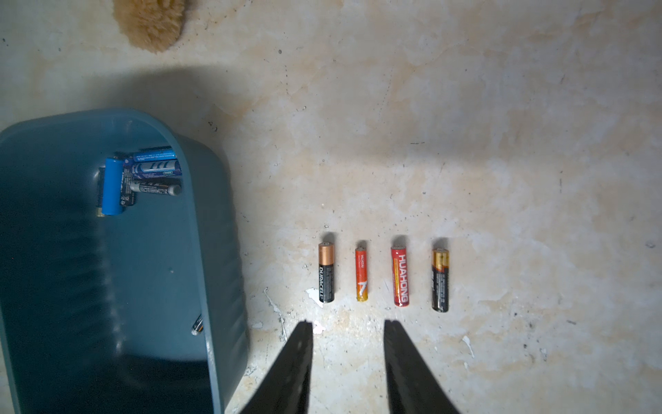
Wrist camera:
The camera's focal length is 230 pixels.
The gap between the jaw tips and the black-and-copper battery @ column 325, row 246 is about 11.0 cm.
The gap between the jaw tips and the orange battery @ column 362, row 255 is about 11.0 cm.
